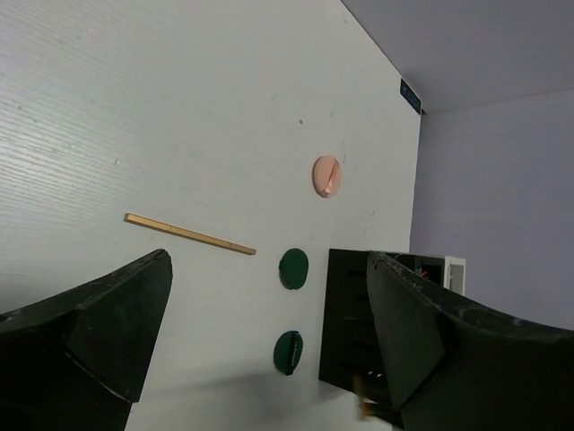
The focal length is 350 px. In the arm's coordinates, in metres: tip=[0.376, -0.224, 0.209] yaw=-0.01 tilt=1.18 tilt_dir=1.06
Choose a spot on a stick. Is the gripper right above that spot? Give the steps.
Stick: pixel (134, 219)
Going straight down, the gripper lands at: (88, 249)
Error right in the picture ≈ 0.035 m
Error up in the picture ≈ 0.025 m
Picture right, in the arm's axes = (cos(yaw), sin(yaw)) = (cos(-0.01), sin(-0.01)) = (1.000, -0.010)
Picture up, in the arm's axes = (-sin(yaw), cos(yaw)) = (0.010, 1.000)
Move = error right × picture right + error up × picture up = 0.035 × (1.000, -0.010) + 0.025 × (0.010, 1.000) = (0.035, 0.025) m
Target = tip + move = (0.376, -0.224) + (0.035, 0.025) = (0.411, -0.199) m
Distance to move = √(0.035² + 0.025²) = 0.043 m
Lined up (within 0.02 m)? 0.043 ≥ 0.02, so no
